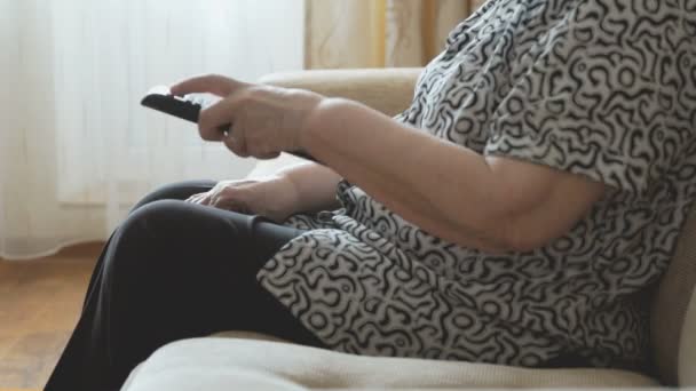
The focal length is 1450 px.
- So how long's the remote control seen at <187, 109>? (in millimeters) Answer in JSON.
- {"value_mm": 190}
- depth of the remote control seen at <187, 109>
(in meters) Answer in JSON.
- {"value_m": 1.518}
